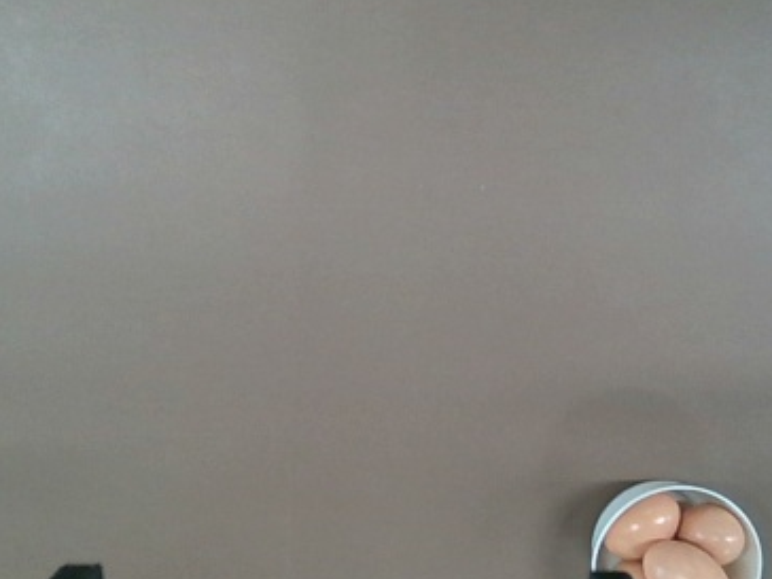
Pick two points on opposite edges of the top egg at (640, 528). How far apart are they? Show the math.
Actual size ~ 5.6 cm
Edge pixels: (610, 549), (677, 504)
Size in the image = sqrt((677 - 610)**2 + (549 - 504)**2) = 81 px
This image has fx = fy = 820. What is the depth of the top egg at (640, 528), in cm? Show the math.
Distance = focal length * actual size / size in the image = 820 * 5.6 / 81 = 56.7 cm
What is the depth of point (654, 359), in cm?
59.2
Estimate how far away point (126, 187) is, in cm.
57.1
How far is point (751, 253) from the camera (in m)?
0.585
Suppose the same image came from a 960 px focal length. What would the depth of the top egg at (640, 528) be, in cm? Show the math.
Distance = focal length * actual size / size in the image = 960 * 5.6 / 81 = 66.4 cm
